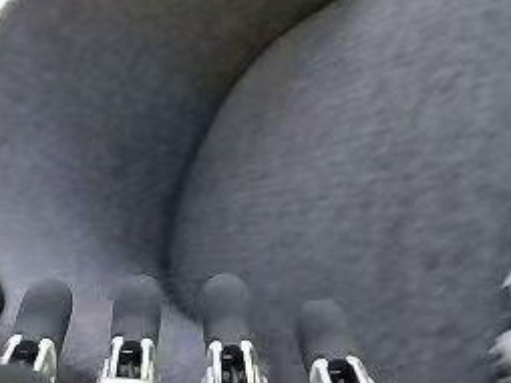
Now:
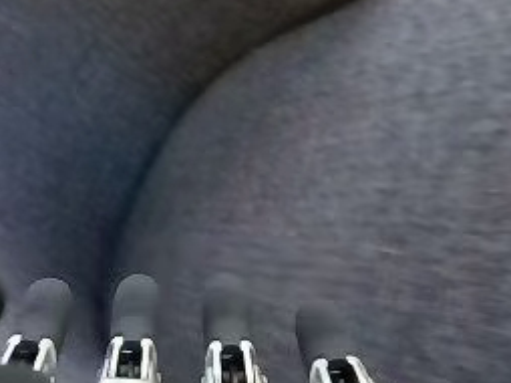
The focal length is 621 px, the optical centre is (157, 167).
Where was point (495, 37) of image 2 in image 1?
[455, 3]
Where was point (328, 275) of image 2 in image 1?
[337, 202]
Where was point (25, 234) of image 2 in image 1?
[99, 208]
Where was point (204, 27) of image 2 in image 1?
[234, 22]
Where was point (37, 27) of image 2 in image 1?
[95, 37]
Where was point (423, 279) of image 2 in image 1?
[404, 192]
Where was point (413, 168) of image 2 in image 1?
[397, 112]
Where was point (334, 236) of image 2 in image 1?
[341, 173]
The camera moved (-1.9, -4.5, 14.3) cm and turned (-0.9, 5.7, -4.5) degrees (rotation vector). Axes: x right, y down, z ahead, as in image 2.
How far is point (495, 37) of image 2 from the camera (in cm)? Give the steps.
In image 1: (455, 3)
Lens distortion: too large to triangulate
Depth by eye ≈ 46.5 cm
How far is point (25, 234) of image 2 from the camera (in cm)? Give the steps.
In image 1: (99, 208)
Lens distortion: small
Corrected for the turn = (99, 208) rotated by (0.9, -5.7, 4.5) degrees = (33, 192)
Disparity in y = 192 - 234 = -42 px
Pixels from centre = 192 - 167 = 25 px
Depth = (focal length * move down - pixels from centre * move ahead) / disparity = (621 * (-4.5) - 25 * 14.3) / (-42) = (-2794.5 - 357.5) / (-42) = -3152 / (-42) = 75.0 cm
